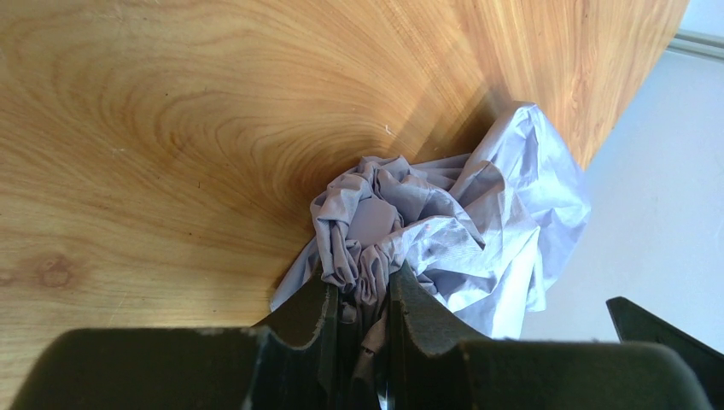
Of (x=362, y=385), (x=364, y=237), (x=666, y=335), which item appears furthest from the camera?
(x=666, y=335)

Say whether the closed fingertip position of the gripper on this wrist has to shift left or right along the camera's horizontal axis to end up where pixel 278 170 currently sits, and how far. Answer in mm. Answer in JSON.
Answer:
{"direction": "left", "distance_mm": 30}

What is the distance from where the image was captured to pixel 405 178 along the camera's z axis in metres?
0.147

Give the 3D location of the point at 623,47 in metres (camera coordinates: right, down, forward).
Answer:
(0.304, -0.192, 0.434)

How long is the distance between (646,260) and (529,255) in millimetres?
643

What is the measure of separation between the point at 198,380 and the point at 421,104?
0.532ft

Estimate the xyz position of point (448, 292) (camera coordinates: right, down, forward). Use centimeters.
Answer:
(3.6, 3.8, 16.6)

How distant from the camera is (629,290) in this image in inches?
26.65

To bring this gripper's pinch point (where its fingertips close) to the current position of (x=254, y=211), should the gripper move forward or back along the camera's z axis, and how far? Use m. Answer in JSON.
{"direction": "back", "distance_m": 0.019}

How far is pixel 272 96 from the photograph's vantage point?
0.112 m

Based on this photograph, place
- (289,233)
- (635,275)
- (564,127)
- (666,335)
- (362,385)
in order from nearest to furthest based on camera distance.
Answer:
1. (362,385)
2. (289,233)
3. (666,335)
4. (564,127)
5. (635,275)

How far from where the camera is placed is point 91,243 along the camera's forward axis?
9.4cm

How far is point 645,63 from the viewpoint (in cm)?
61.7

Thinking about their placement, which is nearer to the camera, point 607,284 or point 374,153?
point 374,153

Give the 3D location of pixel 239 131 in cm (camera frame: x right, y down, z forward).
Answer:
(-3.9, -2.3, 11.0)

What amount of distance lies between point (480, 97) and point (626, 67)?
432 mm

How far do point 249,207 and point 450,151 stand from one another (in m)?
0.136

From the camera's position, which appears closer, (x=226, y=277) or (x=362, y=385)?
(x=362, y=385)

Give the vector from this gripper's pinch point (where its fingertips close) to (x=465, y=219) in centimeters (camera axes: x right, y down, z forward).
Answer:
(4.1, -1.3, 0.1)

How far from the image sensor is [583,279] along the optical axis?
71.7cm

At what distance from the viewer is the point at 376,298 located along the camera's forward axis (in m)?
0.110

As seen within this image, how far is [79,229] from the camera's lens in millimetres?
90

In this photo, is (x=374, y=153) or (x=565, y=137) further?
(x=565, y=137)

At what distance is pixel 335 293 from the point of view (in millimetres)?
97

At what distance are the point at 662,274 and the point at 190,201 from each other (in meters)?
0.809

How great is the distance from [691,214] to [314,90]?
80.2cm

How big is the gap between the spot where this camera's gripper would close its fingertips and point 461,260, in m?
0.041
